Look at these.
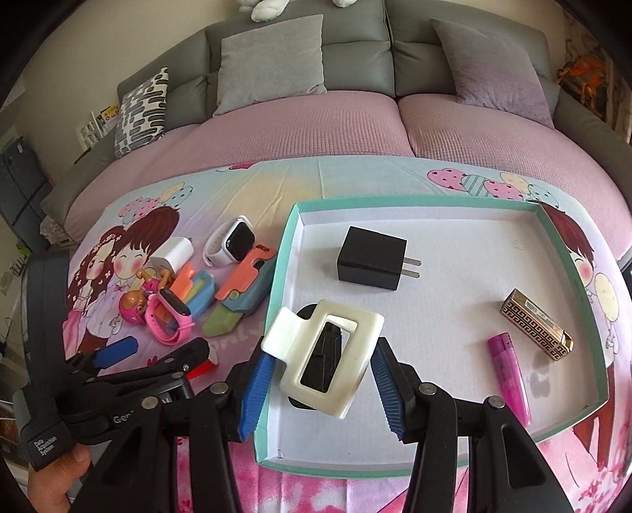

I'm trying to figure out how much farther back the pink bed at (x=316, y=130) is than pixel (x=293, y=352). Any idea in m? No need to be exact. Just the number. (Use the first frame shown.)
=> 0.32
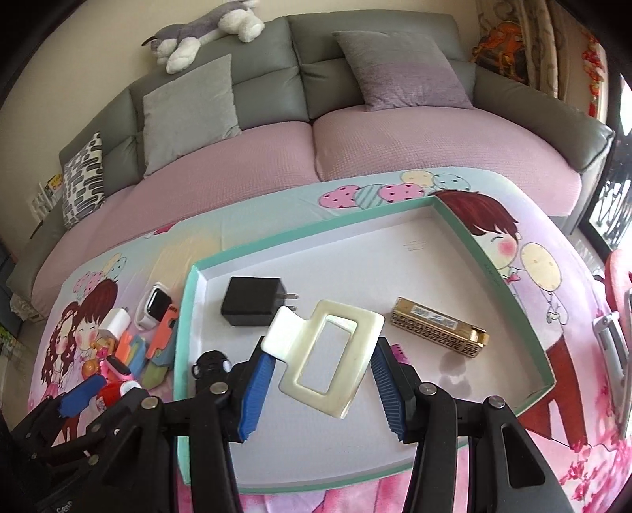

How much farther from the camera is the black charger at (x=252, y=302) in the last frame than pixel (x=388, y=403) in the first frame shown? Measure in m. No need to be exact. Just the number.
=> 0.12
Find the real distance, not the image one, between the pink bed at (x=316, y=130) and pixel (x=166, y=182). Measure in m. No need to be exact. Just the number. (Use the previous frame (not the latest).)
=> 0.34
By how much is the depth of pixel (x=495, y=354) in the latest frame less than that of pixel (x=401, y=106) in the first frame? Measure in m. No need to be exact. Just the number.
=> 0.45
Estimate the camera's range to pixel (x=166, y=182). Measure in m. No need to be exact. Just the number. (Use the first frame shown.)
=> 0.42
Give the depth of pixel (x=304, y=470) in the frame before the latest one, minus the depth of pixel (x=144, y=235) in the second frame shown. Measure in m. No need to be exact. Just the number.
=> -0.29
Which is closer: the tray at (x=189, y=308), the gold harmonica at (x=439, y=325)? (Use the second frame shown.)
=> gold harmonica
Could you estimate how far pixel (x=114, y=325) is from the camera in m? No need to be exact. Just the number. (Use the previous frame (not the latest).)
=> 0.23
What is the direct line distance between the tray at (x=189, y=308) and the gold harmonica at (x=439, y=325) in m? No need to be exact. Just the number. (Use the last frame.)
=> 0.23
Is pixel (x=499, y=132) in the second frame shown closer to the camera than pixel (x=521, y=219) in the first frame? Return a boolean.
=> false
